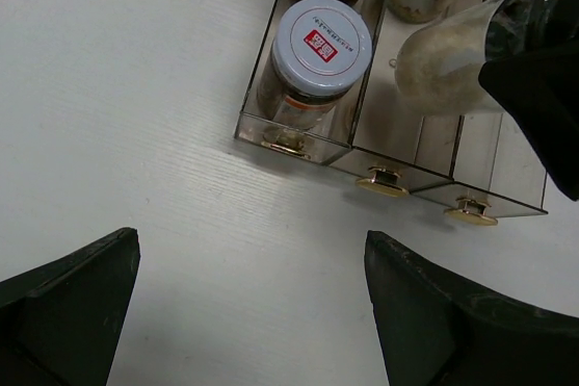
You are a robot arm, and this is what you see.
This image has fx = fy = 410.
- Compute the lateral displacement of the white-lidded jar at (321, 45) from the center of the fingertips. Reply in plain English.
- Seen from the wrist camera, the white-lidded jar at (321, 45) is offset from the fingertips by 39 millimeters right.
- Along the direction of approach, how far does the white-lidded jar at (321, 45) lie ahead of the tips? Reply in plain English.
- Projected onto the approach axis, the distance from the fingertips to the white-lidded jar at (321, 45) comes to 147 millimeters.
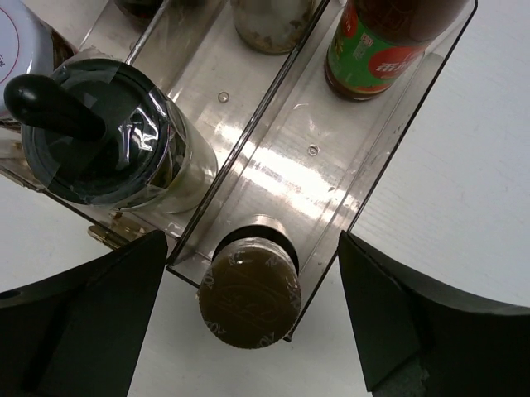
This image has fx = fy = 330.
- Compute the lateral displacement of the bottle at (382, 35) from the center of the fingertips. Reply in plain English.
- Seen from the wrist camera, the bottle at (382, 35) is offset from the fingertips by 63 millimeters right.
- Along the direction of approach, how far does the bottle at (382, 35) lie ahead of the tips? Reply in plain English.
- Projected onto the approach axis, the distance from the fingertips to the bottle at (382, 35) comes to 82 millimeters.
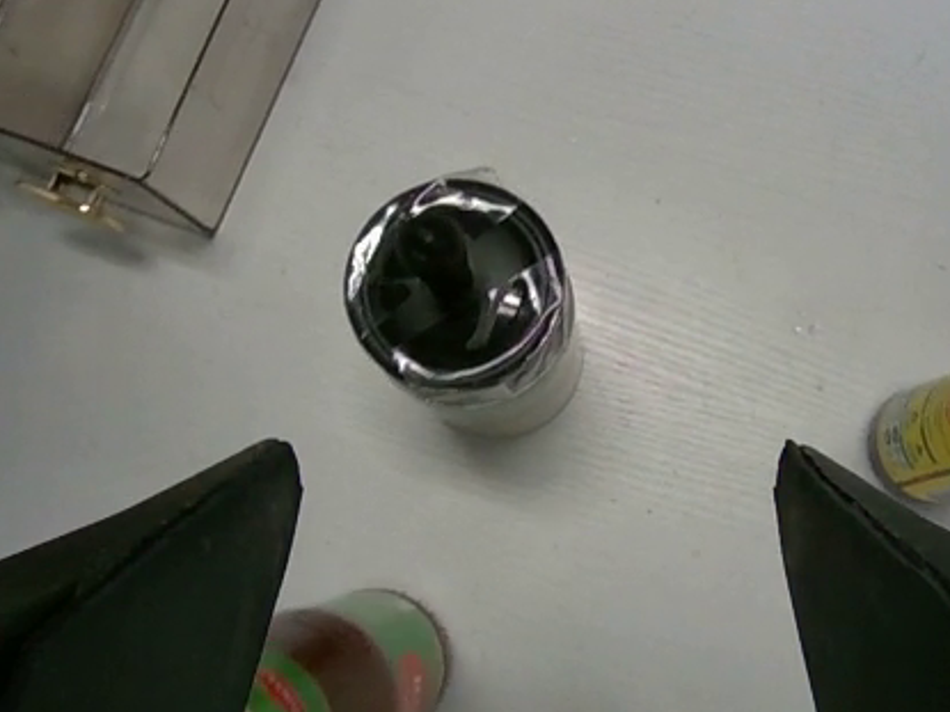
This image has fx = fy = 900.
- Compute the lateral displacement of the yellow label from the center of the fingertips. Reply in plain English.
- Seen from the wrist camera, the yellow label is offset from the fingertips by 118 millimeters right.
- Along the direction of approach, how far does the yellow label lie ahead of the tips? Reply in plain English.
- Projected onto the approach axis, the distance from the fingertips to the yellow label comes to 73 millimeters.
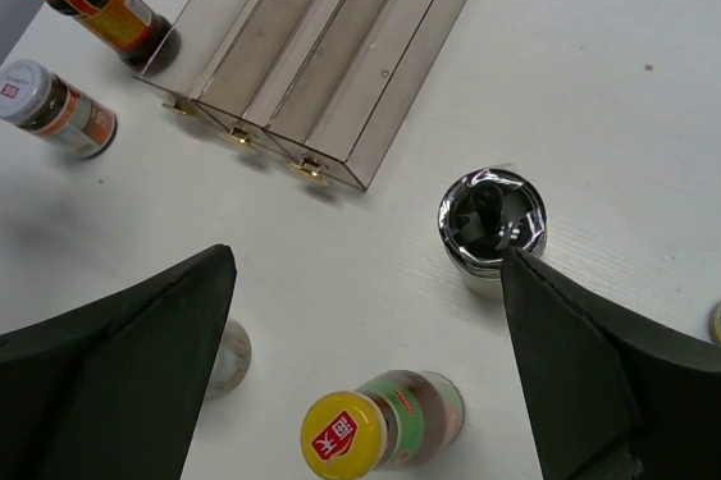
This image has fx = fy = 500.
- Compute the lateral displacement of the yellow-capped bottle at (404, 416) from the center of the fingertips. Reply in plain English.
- Seen from the wrist camera, the yellow-capped bottle at (404, 416) is offset from the fingertips by 13 millimeters right.
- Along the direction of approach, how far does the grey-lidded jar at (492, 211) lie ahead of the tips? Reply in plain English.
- Projected onto the approach axis, the distance from the fingertips to the grey-lidded jar at (492, 211) comes to 82 millimeters.
